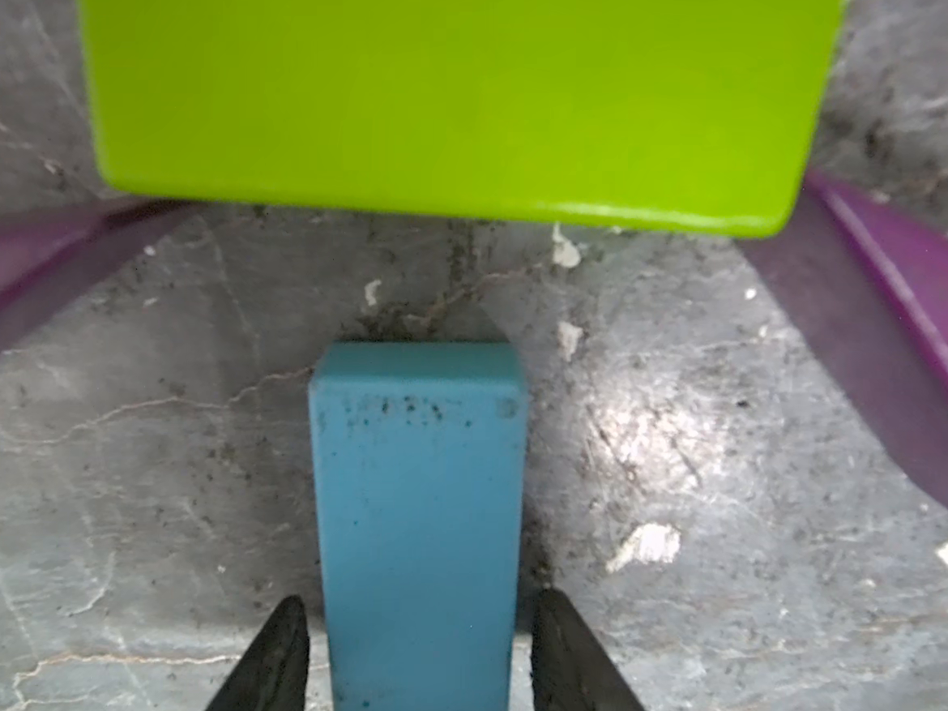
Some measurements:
1. What move in the plane at right angles to the fingers makes the tool tip face the light-blue bar located at (416,534) head-on (centimeters)?
Left 0.0 centimeters; up 3.1 centimeters.
